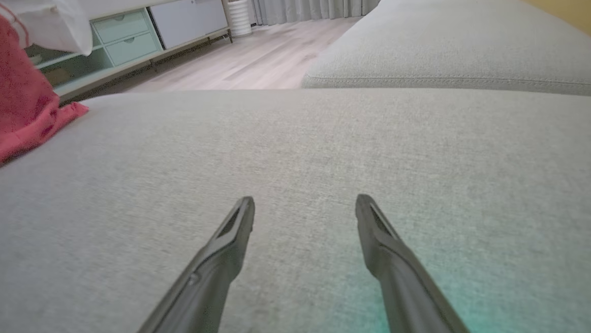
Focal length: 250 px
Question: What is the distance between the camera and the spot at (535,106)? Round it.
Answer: Maybe 0.20m.

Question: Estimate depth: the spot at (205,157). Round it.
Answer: I'd estimate 0.19m.

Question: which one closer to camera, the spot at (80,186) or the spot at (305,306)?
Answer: The spot at (305,306).

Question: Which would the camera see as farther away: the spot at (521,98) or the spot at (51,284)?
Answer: The spot at (521,98) is the farther one.

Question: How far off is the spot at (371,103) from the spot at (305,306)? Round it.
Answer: Around 0.20m.

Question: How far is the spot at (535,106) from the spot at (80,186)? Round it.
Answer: I get 0.37m.

